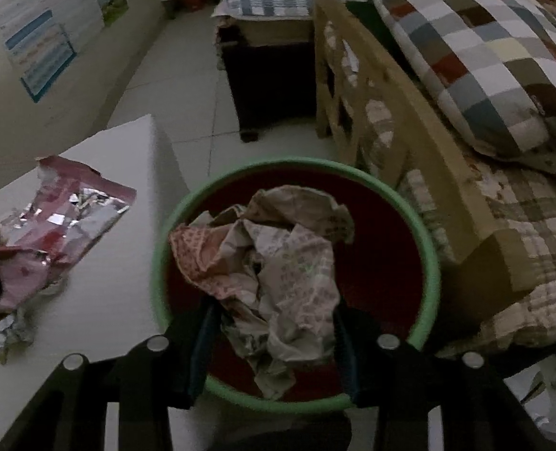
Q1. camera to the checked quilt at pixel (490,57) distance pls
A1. around 27.9 cm

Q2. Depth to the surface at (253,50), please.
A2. around 74.5 cm

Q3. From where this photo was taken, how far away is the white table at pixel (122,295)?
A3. around 26.6 cm

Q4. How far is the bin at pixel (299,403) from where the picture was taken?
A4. around 17.7 cm

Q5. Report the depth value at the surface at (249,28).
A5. around 69.1 cm

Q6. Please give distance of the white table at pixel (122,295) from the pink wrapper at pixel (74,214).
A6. around 16.1 cm

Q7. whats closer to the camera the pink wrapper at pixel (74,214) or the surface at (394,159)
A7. the pink wrapper at pixel (74,214)

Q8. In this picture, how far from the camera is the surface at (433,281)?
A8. around 20.2 cm

